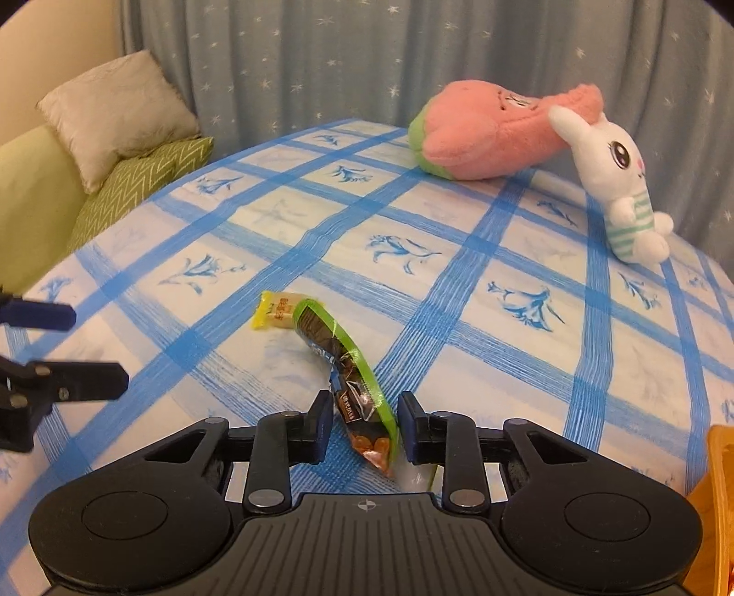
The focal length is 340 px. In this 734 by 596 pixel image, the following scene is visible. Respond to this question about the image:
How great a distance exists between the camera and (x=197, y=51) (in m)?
0.68

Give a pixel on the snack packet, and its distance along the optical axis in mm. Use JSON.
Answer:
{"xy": [353, 389], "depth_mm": 136}

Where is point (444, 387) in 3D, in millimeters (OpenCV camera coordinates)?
(45, 40, 191)

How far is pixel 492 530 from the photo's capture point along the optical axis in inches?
1.90

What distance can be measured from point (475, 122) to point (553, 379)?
0.27 metres

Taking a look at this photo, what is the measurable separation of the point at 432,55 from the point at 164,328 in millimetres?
628

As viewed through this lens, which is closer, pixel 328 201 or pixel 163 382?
pixel 163 382

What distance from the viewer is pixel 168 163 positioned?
2.110 ft

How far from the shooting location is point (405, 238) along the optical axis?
0.29 metres

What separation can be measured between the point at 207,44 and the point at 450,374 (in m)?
1.06

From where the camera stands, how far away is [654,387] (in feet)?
0.62

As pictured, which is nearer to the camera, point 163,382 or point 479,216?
point 163,382

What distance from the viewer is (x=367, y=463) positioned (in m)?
0.16

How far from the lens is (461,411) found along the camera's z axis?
180 mm

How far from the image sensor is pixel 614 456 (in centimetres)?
15.6

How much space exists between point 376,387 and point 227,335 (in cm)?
12.1

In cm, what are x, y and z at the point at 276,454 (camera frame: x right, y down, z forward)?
(-2.0, 3.1, 7.2)

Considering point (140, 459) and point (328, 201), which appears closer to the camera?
point (140, 459)
